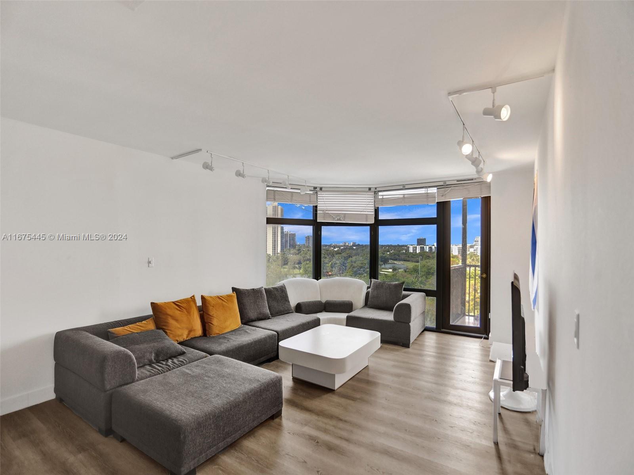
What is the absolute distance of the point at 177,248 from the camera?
13.7 ft

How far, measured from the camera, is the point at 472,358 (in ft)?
14.2

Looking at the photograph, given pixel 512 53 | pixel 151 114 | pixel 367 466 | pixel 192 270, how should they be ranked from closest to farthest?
pixel 512 53 < pixel 367 466 < pixel 151 114 < pixel 192 270

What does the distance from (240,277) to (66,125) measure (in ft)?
9.40

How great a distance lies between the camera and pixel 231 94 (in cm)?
237

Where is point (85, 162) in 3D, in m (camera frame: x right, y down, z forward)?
(-2.33, -0.76, 3.33)

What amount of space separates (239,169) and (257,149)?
41.5 inches

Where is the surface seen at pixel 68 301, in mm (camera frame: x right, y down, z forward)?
(-2400, 622, 3189)

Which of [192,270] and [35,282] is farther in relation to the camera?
[192,270]

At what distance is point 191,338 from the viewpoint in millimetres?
3789

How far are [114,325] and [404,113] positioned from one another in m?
3.40

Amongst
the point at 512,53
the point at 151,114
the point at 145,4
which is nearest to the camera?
the point at 145,4

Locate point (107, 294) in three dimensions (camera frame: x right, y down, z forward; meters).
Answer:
(-2.21, 0.60, 3.48)

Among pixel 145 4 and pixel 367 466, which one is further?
pixel 367 466

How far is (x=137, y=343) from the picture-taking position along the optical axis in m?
3.04

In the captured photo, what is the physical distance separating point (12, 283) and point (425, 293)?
5.42 m

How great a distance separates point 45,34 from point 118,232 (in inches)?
88.5

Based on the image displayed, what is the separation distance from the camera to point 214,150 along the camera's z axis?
3.78 meters

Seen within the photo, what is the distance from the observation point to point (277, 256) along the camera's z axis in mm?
5848

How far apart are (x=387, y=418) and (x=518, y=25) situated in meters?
2.87

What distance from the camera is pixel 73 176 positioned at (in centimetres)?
324

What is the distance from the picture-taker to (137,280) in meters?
3.74
